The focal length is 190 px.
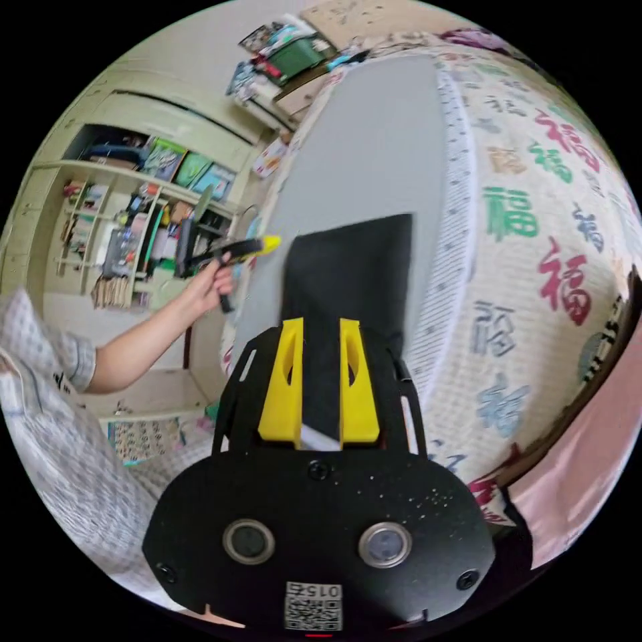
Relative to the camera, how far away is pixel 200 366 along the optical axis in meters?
2.48

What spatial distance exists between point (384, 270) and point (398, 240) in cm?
7.0

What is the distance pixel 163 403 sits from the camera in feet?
6.21

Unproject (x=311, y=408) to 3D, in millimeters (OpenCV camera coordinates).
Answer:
(-31, 198, 438)

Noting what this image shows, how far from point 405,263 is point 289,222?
0.40 meters

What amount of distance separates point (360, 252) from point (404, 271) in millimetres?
109

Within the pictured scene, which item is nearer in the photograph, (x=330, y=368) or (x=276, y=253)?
(x=330, y=368)

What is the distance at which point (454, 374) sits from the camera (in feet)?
0.94

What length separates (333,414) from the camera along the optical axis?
40.3 centimetres

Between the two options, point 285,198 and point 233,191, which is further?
point 233,191

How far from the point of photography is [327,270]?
437 mm

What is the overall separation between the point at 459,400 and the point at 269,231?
0.73 meters

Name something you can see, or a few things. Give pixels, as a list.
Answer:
- board (388,140)
- printed cover (535,234)

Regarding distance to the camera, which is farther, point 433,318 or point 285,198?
point 285,198

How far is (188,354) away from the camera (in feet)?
9.40

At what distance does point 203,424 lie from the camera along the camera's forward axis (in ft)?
4.86

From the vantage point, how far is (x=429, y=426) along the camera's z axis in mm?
308

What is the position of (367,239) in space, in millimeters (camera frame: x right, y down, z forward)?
(95, -194, 381)
